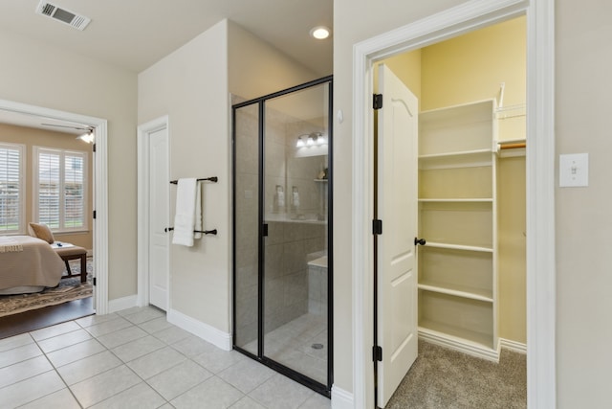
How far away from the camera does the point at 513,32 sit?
7.86 ft

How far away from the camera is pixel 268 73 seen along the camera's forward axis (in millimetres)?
2971

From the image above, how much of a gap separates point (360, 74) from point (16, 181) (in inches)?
287

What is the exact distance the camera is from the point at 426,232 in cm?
282

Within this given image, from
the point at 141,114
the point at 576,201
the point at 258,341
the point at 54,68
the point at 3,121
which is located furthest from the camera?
the point at 3,121

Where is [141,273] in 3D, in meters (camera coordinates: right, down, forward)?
(-1.99, 0.83, 3.54)

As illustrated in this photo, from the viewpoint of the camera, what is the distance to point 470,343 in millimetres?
2459

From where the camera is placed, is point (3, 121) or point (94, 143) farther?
point (3, 121)

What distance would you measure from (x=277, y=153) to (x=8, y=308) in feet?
12.5

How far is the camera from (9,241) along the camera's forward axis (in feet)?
13.6

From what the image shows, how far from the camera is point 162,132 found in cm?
337

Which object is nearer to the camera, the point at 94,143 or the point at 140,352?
the point at 140,352

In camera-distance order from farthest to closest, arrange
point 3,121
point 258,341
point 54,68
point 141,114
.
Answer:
point 3,121 → point 141,114 → point 54,68 → point 258,341

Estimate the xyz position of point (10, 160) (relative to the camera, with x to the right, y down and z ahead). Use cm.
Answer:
(-572, -85, 570)

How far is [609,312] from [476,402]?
1167mm

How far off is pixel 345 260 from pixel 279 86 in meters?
2.14

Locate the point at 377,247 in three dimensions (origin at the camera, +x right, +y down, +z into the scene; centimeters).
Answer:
(43, 26, 178)

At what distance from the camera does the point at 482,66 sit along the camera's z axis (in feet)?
8.38

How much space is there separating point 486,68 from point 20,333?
4.93m

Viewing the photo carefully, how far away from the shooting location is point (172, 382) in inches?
81.9

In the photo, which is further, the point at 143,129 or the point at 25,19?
the point at 143,129

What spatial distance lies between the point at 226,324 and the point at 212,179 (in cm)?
126

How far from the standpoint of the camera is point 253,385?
2055 mm
